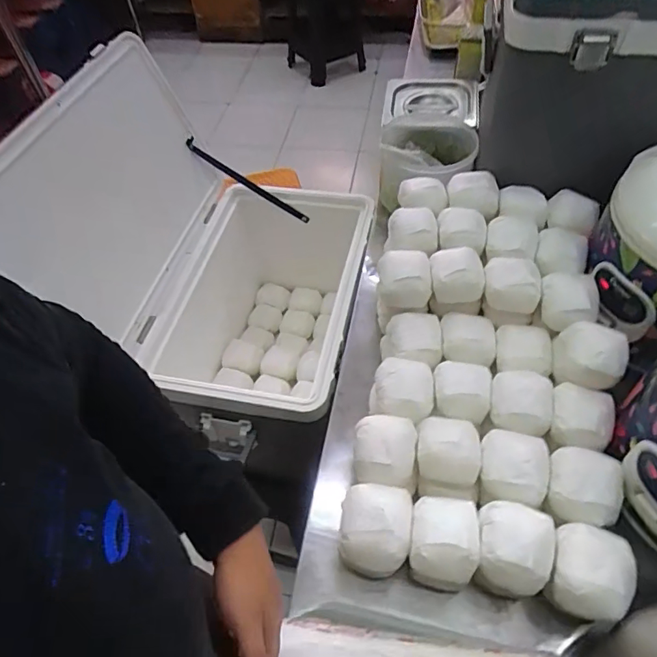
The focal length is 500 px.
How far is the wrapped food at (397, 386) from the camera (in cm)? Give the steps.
Edge pixels: (414, 360), (414, 423)
Real span ≈ 7.9 cm
Span in the image = 423 - 360 = 63 px
Distance = focal length × real span / span in the image = 500 × 7.9 / 63 = 62.7 cm
